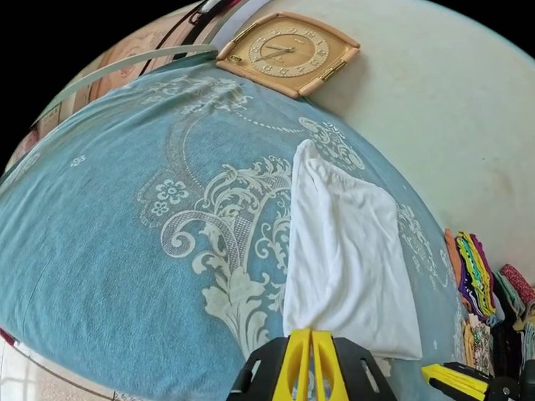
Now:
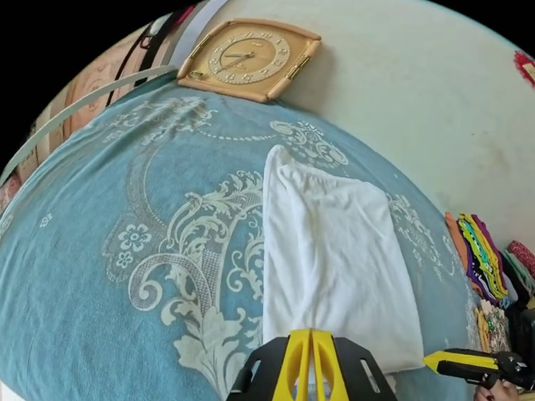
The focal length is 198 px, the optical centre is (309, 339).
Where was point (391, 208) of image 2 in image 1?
[398, 215]
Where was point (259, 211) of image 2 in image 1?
[287, 194]
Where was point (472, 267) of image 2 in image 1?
[464, 283]
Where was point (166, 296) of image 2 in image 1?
[199, 248]
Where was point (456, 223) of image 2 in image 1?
[454, 240]
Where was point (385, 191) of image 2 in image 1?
[394, 199]
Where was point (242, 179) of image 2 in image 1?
[273, 164]
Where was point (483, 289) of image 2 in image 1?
[472, 305]
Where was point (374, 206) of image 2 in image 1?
[384, 210]
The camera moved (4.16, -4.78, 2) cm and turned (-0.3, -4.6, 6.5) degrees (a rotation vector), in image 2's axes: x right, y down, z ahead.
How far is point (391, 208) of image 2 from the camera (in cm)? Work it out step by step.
In image 1: (398, 215)
Lens distortion: too large to triangulate
Depth ~ 61.2 cm
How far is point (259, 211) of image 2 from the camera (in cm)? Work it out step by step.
In image 1: (287, 194)
Lens distortion: too large to triangulate
Depth ~ 31.4 cm
